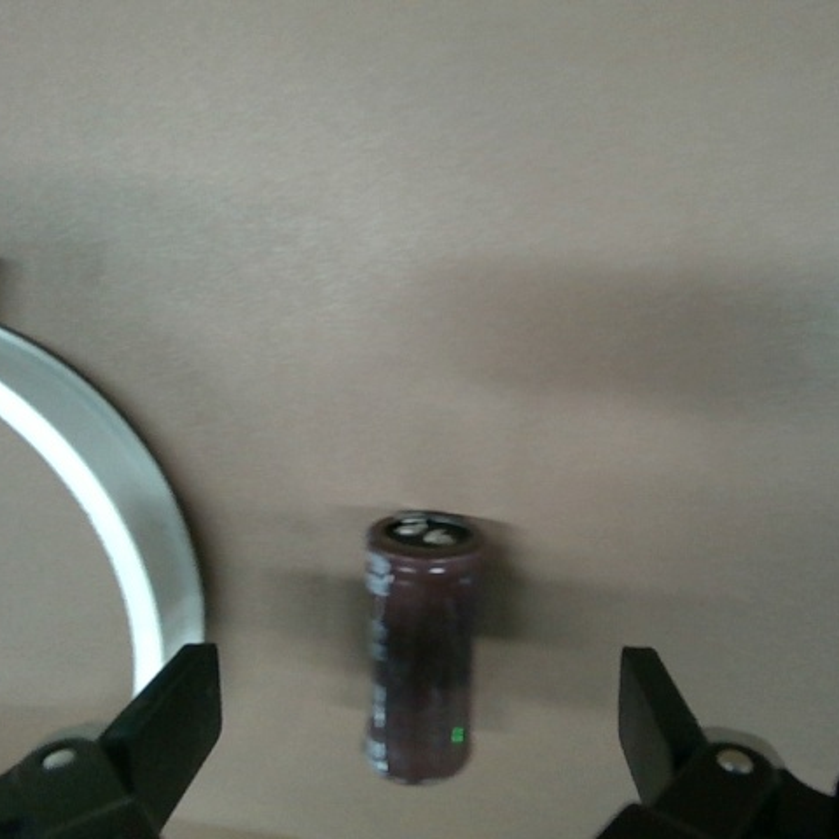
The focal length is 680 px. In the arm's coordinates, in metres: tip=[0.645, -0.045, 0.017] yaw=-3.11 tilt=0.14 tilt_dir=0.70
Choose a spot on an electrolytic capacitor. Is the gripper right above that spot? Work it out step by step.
Electrolytic capacitor: at (418, 649)
Where the gripper would land: (419, 683)
Offset right in the image: about 0.001 m
Offset up in the image: about 0.010 m
Image right, in the arm's axes = (cos(yaw), sin(yaw)) = (cos(-3.11), sin(-3.11)) = (-1.000, -0.032)
Image up, in the arm's axes = (-sin(yaw), cos(yaw)) = (0.032, -1.000)
Move = offset right * image right + offset up * image up = 0.001 * (-1.000, -0.032) + 0.010 * (0.032, -1.000) = (-0.001, -0.010) m
Goal = tip + move = (0.645, -0.045) + (-0.001, -0.010) = (0.644, -0.055) m
Length of the move = sqrt((-0.001)^2 + (-0.010)^2) = 0.010 m
Lined up (within 0.02 m)? 0.010 < 0.02, so yes
